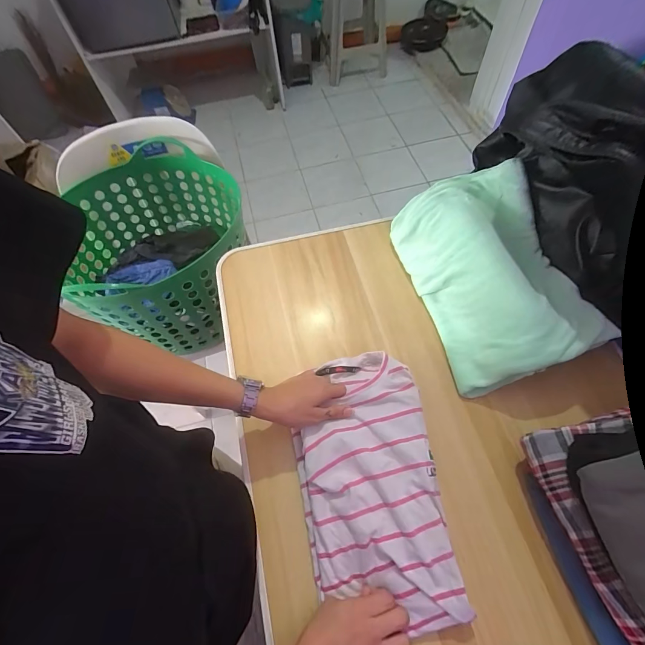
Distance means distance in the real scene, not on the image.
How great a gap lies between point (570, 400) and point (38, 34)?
2.825 meters

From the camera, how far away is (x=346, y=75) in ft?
6.735

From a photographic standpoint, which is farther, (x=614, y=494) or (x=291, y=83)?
(x=291, y=83)

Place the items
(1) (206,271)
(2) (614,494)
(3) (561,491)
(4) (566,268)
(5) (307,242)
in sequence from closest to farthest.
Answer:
(2) (614,494) < (3) (561,491) < (4) (566,268) < (5) (307,242) < (1) (206,271)

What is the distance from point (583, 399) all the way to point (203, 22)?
217.7cm

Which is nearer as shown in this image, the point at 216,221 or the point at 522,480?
the point at 522,480

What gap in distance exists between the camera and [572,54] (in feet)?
1.238

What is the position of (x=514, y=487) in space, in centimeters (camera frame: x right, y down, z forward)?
(24.8, 21.3, 44.9)

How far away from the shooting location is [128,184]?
2.867 feet

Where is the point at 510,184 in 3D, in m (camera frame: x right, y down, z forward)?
(0.288, -0.212, 0.534)

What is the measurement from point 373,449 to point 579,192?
450mm

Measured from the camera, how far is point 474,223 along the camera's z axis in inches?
20.00

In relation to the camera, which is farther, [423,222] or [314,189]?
[314,189]

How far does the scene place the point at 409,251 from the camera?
577mm

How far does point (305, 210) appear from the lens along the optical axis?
1670 mm

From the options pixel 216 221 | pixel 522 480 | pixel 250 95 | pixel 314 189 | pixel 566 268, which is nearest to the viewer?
pixel 522 480

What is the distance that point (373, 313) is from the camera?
1.853ft

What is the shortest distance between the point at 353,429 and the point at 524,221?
398 millimetres

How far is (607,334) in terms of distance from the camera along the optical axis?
1.502 ft

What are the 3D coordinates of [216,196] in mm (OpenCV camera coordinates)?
(-273, -323, 896)

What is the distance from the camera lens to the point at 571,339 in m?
0.447

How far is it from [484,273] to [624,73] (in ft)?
0.778

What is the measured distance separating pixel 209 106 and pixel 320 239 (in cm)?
187.8
